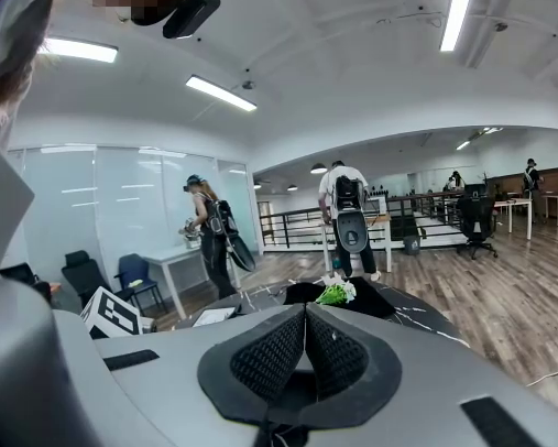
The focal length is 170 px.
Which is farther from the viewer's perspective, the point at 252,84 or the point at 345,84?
the point at 345,84

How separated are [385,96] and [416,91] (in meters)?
0.58

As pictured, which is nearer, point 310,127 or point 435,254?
point 435,254

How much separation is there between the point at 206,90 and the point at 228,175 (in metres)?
1.94

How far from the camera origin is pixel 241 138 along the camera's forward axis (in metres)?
3.83

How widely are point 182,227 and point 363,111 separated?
378.7cm

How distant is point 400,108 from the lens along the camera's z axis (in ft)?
6.78

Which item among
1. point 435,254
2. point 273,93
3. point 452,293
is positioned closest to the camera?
point 452,293

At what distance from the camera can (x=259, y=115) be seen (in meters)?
3.66

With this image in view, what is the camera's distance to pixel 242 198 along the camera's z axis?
4.00 metres

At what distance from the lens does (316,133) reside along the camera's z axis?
10.000ft

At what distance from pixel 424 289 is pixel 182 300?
3.10m

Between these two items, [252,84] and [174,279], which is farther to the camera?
[174,279]

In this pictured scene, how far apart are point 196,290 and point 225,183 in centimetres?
222.9

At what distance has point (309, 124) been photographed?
308.9 centimetres

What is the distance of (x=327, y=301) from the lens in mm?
469

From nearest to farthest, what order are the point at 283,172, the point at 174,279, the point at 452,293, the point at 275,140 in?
1. the point at 452,293
2. the point at 174,279
3. the point at 275,140
4. the point at 283,172

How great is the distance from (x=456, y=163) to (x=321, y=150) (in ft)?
12.14

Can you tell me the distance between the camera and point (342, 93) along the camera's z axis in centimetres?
257.3

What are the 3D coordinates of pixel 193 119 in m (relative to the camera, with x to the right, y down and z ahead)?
(-1.734, -2.002, 2.844)

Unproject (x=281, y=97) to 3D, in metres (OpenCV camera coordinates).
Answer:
(-0.037, -2.761, 3.155)

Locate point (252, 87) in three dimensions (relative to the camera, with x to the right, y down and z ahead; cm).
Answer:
(-42.3, -185.0, 192.5)

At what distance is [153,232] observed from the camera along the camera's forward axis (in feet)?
7.54
